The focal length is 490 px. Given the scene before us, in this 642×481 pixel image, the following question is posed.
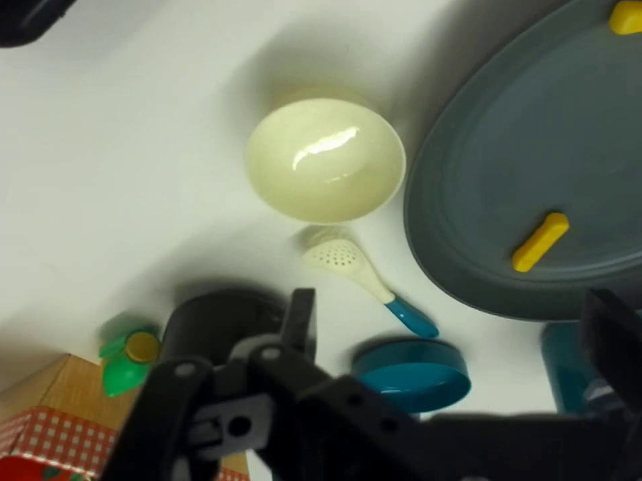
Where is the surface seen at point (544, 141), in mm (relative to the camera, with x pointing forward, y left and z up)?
(276, -129, 57)

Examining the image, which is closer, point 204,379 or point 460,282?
point 204,379

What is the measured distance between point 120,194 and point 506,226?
0.255 metres

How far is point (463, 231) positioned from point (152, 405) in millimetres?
265

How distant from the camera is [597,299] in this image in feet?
0.471

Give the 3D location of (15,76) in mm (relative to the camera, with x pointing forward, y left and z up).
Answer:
(261, 156, 84)

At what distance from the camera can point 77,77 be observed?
0.261 m

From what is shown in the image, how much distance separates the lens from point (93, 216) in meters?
0.337

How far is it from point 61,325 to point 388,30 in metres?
0.373

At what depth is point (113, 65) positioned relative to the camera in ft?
0.833

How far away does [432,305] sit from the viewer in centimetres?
40.0

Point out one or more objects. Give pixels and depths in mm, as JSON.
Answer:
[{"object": "plate", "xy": [590, 167], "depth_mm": 289}, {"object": "lone fry", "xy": [541, 241], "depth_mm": 323}]

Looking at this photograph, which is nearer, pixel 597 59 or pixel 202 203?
pixel 597 59

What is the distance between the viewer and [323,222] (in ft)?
0.980

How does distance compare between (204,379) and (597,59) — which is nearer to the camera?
(204,379)

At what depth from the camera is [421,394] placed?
49.2cm

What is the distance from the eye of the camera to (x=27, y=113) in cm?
27.8

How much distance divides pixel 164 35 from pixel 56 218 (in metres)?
0.164
